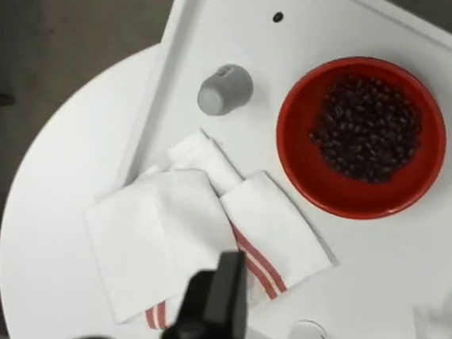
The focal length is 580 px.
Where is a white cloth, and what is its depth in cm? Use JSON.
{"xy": [187, 213], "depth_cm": 64.8}
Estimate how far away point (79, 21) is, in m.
1.484
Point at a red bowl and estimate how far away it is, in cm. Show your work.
Position in the image: (357, 200)
Edges: (277, 138), (445, 138)
Span in the image = 445 - 277 = 168 px
Physical span ~ 16.2 cm
Depth = focal length * physical span / span in the image = 580 * 16.2 / 168 = 55.9 cm
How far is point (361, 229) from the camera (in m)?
0.658
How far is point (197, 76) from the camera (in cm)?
63.5
